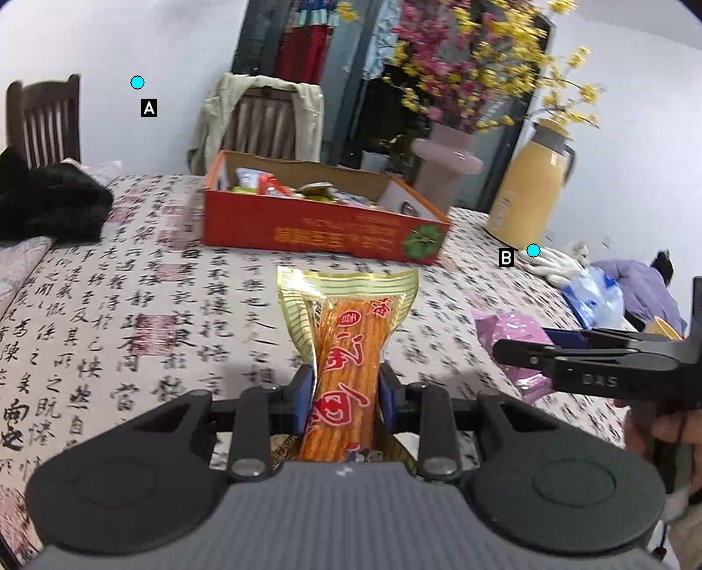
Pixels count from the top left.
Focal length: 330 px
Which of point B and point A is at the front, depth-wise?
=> point B
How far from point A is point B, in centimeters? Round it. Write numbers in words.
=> one hundred eighty-four centimetres
